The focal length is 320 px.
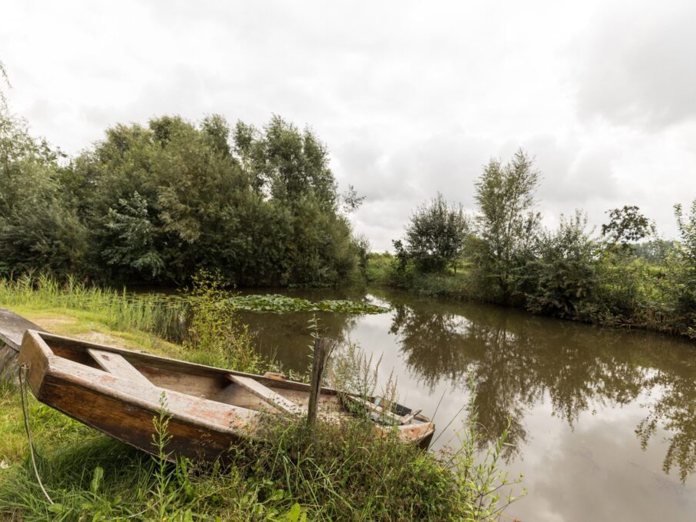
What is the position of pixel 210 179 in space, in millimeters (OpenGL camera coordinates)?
(-7431, 4433, -17229)

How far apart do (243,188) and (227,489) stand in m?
18.4

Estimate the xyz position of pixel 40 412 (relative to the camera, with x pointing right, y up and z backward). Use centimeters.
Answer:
(-271, -134, -278)

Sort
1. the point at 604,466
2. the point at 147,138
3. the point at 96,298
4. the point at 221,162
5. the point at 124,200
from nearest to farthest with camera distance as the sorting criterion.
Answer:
the point at 604,466 → the point at 96,298 → the point at 124,200 → the point at 221,162 → the point at 147,138

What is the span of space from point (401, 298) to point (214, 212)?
38.9ft

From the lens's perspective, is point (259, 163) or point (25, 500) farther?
point (259, 163)

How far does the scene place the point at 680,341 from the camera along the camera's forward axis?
1035 cm

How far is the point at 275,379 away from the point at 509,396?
4.35 meters

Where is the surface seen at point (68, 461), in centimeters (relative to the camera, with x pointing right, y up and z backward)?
(-182, -131, -206)

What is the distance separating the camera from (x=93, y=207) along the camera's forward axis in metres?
16.0

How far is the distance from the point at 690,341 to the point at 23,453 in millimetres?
15570

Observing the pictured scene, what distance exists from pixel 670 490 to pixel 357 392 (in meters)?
3.53

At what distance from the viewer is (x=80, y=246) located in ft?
50.0

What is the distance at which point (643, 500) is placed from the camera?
10.8 ft

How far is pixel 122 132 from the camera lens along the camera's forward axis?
78.0ft

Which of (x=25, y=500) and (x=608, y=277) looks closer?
(x=25, y=500)

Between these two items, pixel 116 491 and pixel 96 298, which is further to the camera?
pixel 96 298

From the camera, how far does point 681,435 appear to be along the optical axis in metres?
4.61

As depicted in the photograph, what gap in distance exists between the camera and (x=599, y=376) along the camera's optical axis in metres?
7.02

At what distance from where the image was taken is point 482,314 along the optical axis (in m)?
14.4

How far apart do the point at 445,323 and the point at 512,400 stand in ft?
22.2

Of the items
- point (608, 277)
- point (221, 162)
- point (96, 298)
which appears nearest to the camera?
point (96, 298)

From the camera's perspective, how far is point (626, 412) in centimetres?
537
